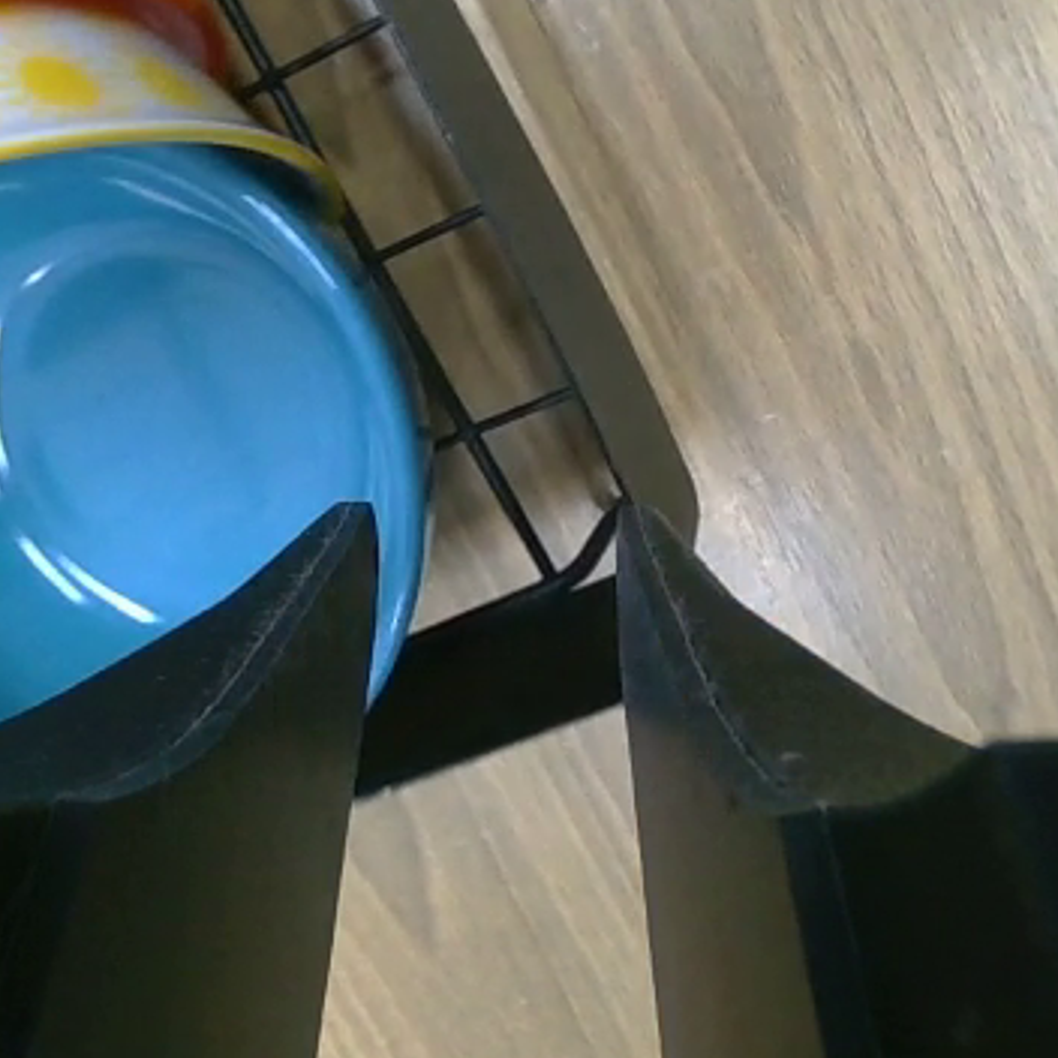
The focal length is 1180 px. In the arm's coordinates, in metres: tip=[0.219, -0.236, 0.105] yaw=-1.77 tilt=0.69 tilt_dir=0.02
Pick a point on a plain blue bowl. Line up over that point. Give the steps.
Plain blue bowl: at (40, 398)
Spot straight below the gripper: (586, 399)
Error right in the image ≈ -0.102 m
Error up in the image ≈ 0.001 m
Image right, in the arm's axes = (cos(yaw), sin(yaw)) = (cos(-1.77), sin(-1.77)) = (-0.198, -0.980)
Image up, in the arm's axes = (-sin(yaw), cos(yaw)) = (0.980, -0.198)
Move = error right * image right + error up * image up = -0.102 * (-0.198, -0.980) + 0.001 * (0.980, -0.198) = (0.021, 0.100) m
Goal = tip + move = (0.219, -0.236) + (0.021, 0.100) = (0.240, -0.136) m
Length of the move = sqrt(0.021^2 + 0.100^2) = 0.102 m
Lined up already (within 0.02 m)? 0.102 >= 0.02, so no
